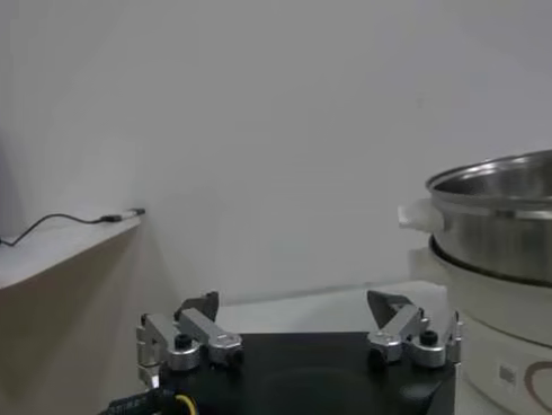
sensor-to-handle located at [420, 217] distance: 395 mm
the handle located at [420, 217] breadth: 47 mm
